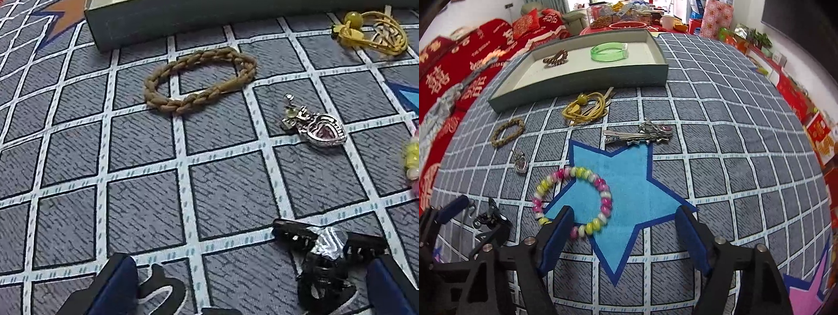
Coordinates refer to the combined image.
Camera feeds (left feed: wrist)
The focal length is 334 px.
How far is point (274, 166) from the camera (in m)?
0.147
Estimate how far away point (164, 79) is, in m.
0.184
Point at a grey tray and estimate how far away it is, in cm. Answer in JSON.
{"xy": [265, 5], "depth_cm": 20.9}
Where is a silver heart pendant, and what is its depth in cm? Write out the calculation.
Position in the image: (316, 124)
Edge pixels: (285, 111), (344, 141)
Span in the image = √((344 - 285)² + (141 - 111)²) = 66 px
Real span ≈ 3.2 cm
Distance from the camera = focal length × real span / span in the image = 334 × 3.2 / 66 = 16.2 cm
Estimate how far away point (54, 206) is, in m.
0.138
